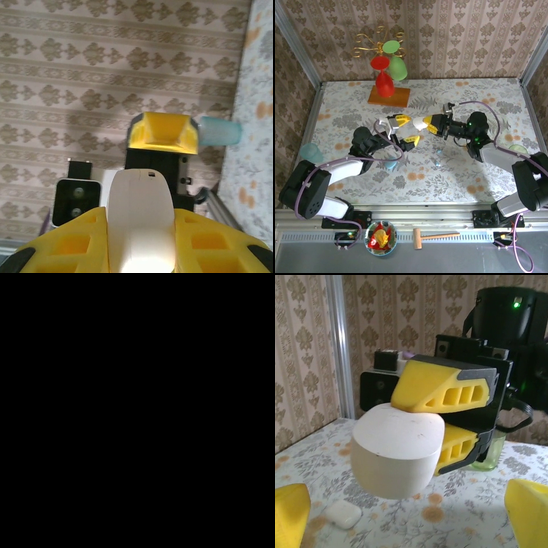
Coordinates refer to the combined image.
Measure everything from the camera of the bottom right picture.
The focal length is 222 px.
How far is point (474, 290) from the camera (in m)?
0.608
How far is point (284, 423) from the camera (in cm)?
63.7
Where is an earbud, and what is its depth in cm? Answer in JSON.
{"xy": [342, 514], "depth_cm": 37.6}
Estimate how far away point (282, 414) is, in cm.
62.6
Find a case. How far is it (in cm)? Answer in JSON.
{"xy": [398, 457], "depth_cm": 8.2}
